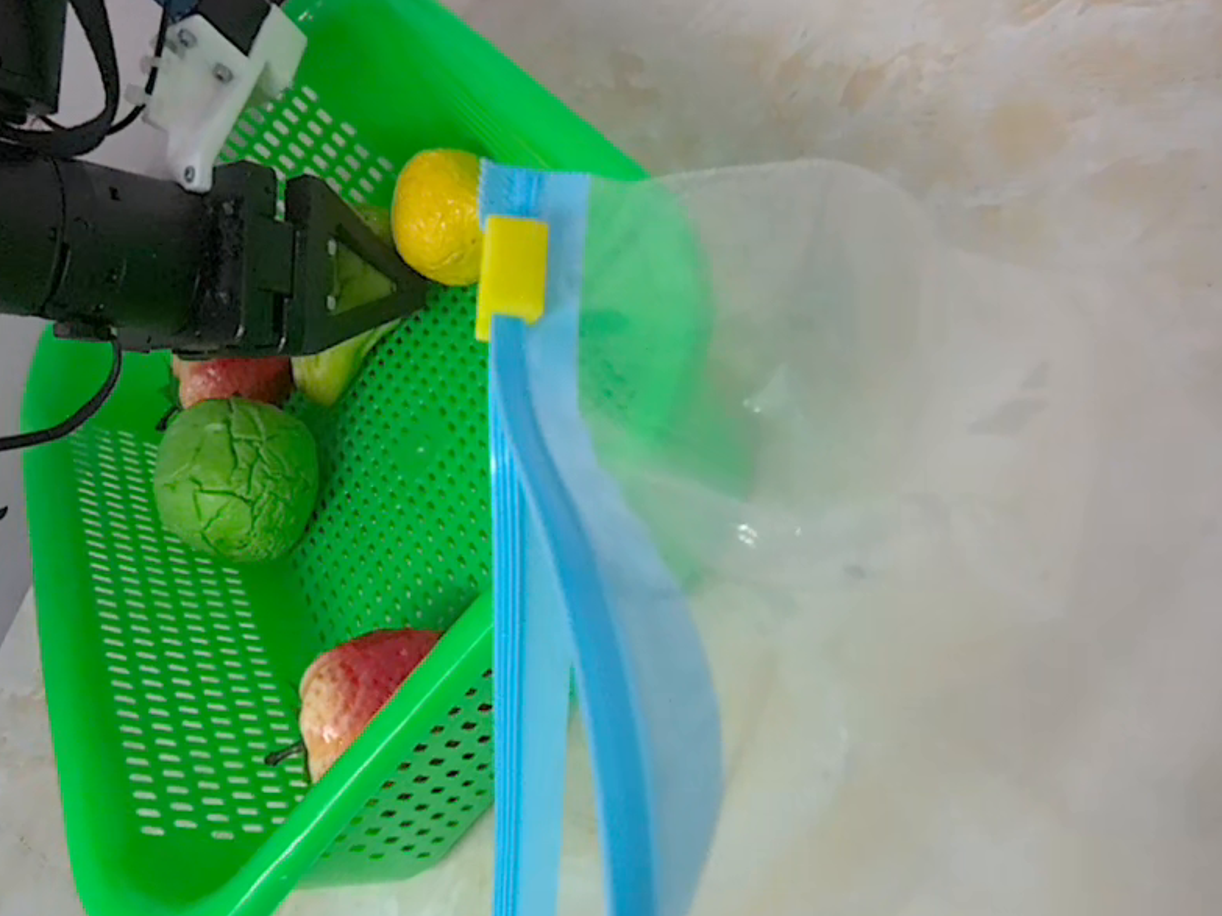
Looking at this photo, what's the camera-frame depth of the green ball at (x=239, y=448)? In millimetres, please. 451mm.
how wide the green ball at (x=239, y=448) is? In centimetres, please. 6.8cm.
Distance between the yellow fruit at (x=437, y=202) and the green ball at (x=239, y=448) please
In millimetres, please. 130mm.
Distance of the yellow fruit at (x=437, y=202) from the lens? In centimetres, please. 44.0cm.
